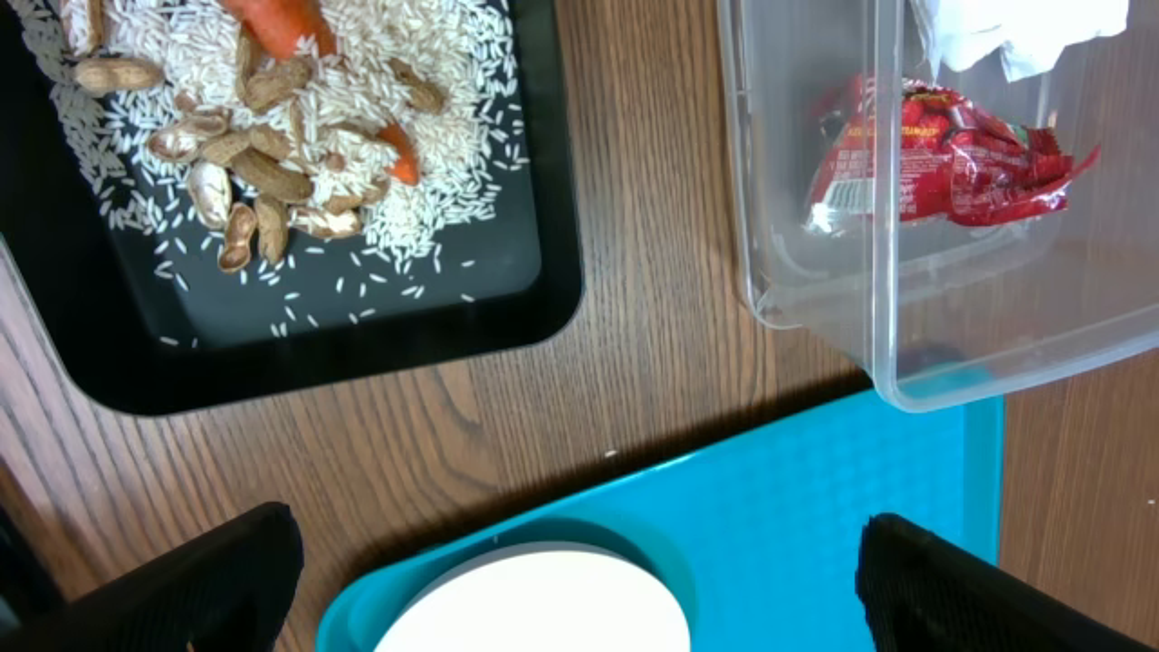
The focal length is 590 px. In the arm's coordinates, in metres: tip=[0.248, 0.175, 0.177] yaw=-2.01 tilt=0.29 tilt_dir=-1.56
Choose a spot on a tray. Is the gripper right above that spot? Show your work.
Tray: at (111, 308)
Going straight down, the gripper lands at: (475, 272)
Offset right in the image ≈ -0.140 m
Offset up in the image ≈ -0.005 m
Image right, in the arm's axes = (cos(yaw), sin(yaw)) = (cos(-2.01), sin(-2.01)) = (-0.425, -0.905)
Image up, in the arm's axes = (-sin(yaw), cos(yaw)) = (0.905, -0.425)
Move = offset right × image right + offset up × image up = -0.140 × (-0.425, -0.905) + (-0.005) × (0.905, -0.425) = (0.055, 0.129) m
Goal = tip + move = (0.248, 0.175) + (0.055, 0.129) = (0.303, 0.304) m
Length of the move = √(0.055² + 0.129²) = 0.140 m
Lined up (within 0.02 m)? 0.140 ≥ 0.02, so no
